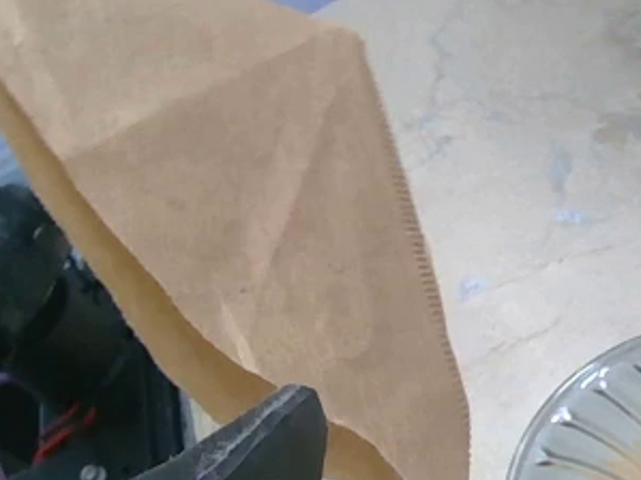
> Under 200 mm from the camera, the filter at (234,206)? Reply YES or NO.
YES
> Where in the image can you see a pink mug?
The camera can't see the pink mug from here.
